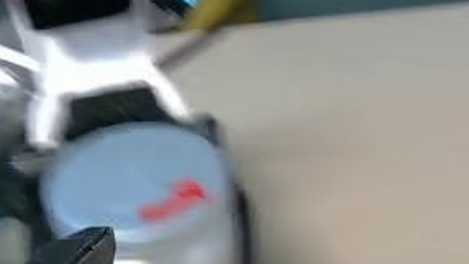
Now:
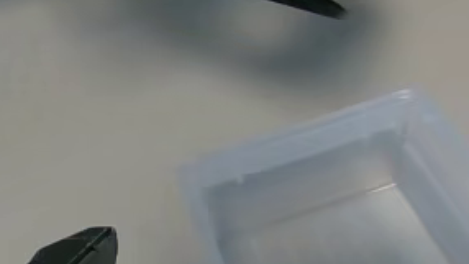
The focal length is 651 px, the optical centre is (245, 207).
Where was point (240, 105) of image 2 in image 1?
out of view
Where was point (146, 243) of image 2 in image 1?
out of view
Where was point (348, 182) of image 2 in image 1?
out of view
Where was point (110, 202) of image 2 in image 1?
out of view
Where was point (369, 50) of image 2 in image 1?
out of view
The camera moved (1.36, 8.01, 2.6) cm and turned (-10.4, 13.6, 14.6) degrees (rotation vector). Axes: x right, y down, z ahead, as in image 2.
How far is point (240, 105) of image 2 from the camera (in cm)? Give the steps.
Match in image 1: out of view, so can't triangulate
Estimated depth: about 34.0 cm
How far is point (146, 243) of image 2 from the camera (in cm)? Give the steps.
Match in image 1: out of view, so can't triangulate
Estimated depth: about 28.6 cm
